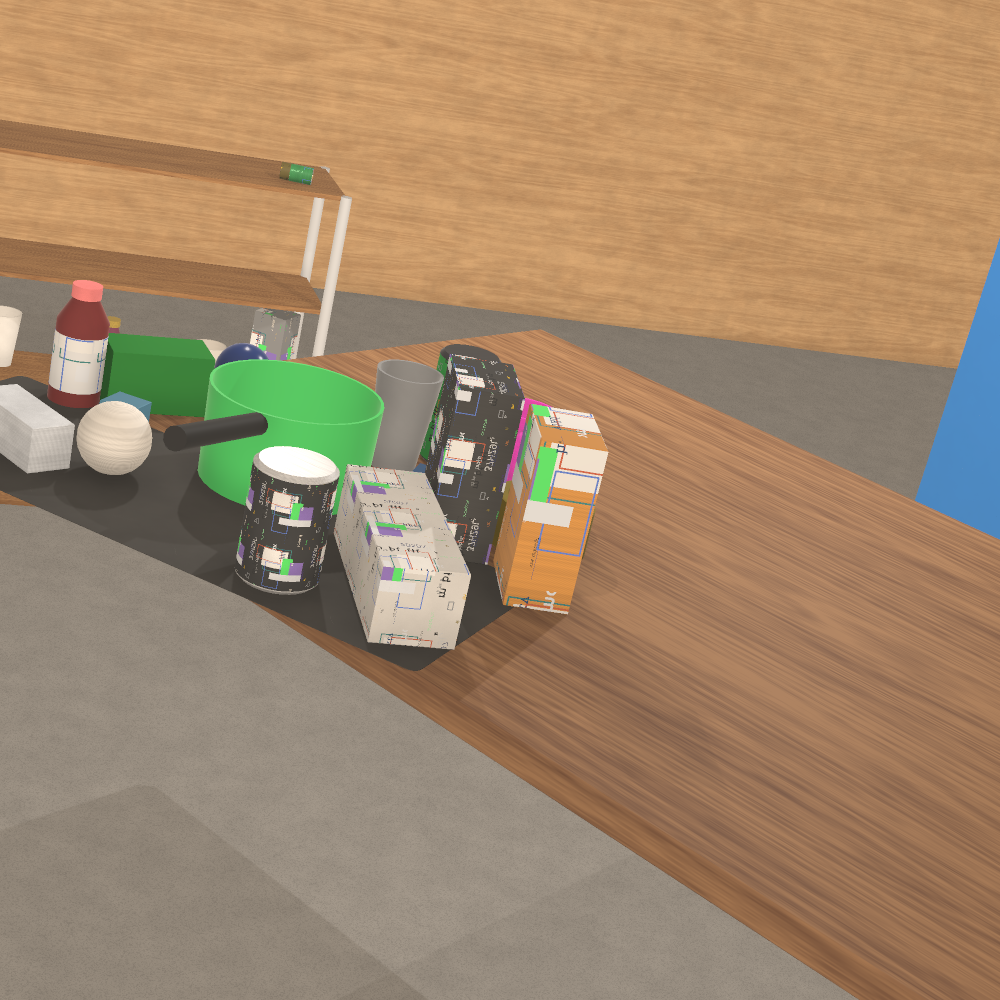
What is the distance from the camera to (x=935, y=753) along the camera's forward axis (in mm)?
1510

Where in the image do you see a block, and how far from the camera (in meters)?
(33, 432), 1.629 meters

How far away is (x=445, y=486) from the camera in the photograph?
1.636m

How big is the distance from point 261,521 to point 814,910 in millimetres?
559

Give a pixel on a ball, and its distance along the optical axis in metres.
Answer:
(114, 438), 1.640 metres

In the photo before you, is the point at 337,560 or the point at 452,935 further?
the point at 452,935

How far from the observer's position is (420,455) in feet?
6.245

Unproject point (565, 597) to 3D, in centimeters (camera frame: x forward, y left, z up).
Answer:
(160.1, -5.9, -8.8)

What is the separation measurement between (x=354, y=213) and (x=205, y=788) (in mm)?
2827

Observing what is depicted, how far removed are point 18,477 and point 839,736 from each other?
770 millimetres

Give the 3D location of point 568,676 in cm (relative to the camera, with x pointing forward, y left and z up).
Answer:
(149.7, -5.8, -14.8)

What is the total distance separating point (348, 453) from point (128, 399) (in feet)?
0.812

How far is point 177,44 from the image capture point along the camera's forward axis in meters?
4.875

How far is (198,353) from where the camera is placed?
1854 mm

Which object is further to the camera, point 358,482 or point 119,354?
point 119,354

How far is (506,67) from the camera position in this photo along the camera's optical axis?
5.153 meters

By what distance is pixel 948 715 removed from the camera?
5.198ft

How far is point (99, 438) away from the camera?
1.640 m
